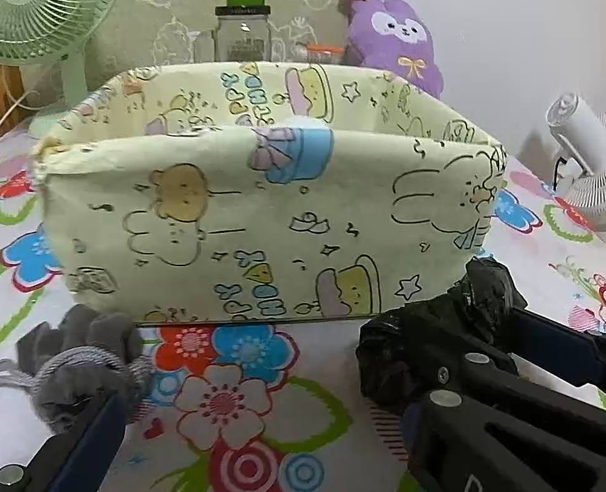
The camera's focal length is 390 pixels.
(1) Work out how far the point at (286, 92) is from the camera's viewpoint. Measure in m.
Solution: The camera is 0.256 m from the point at (286, 92).
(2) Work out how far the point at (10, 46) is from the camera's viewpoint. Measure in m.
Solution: The camera is 0.297 m from the point at (10, 46).
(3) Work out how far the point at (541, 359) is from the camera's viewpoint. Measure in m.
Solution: The camera is 0.128 m from the point at (541, 359).
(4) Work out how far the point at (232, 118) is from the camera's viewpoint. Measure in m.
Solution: The camera is 0.258 m from the point at (232, 118).
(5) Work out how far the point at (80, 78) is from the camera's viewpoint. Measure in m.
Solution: The camera is 0.428 m from the point at (80, 78).
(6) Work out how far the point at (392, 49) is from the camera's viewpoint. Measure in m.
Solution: The camera is 0.493 m from the point at (392, 49).
